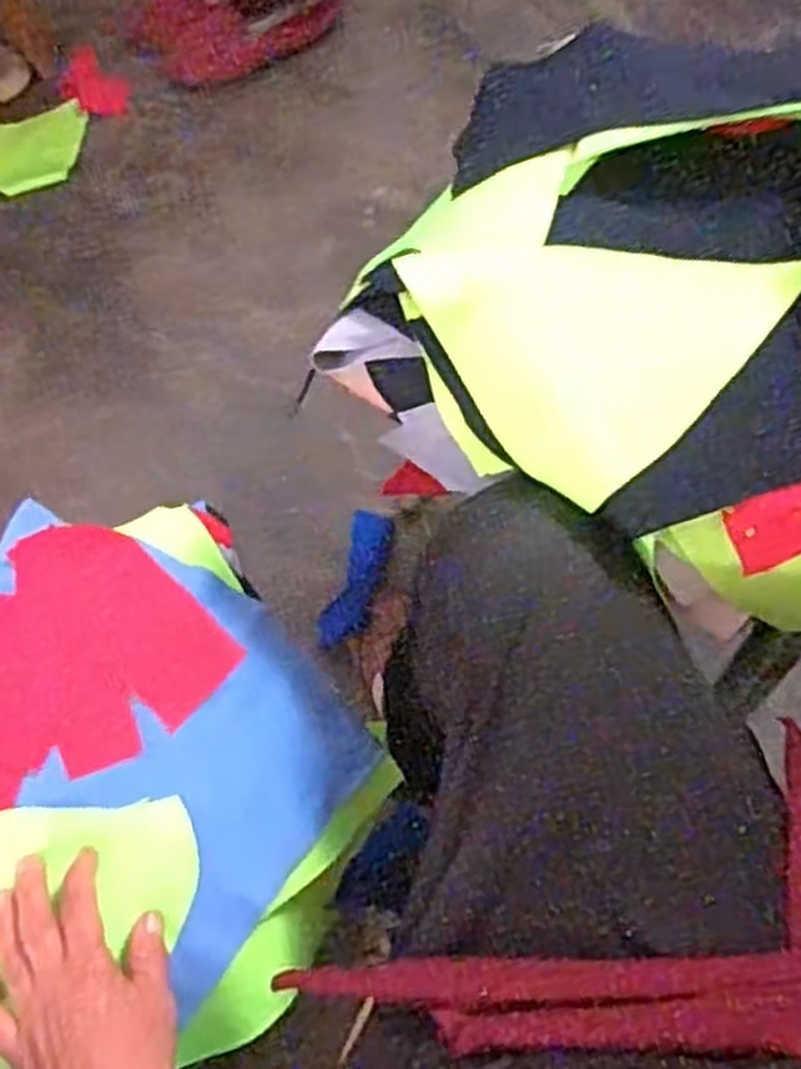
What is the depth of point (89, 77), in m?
1.28
